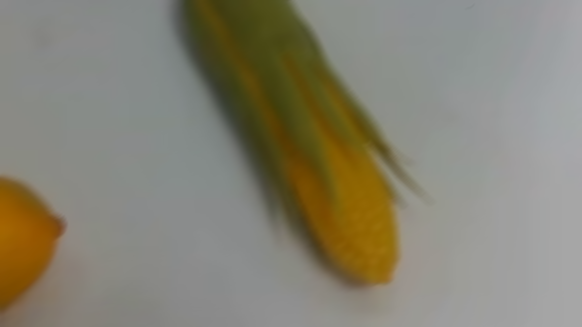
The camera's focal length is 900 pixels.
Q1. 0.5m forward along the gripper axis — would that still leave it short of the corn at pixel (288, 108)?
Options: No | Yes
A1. No

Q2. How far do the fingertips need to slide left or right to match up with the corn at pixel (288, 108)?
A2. 0.008m left

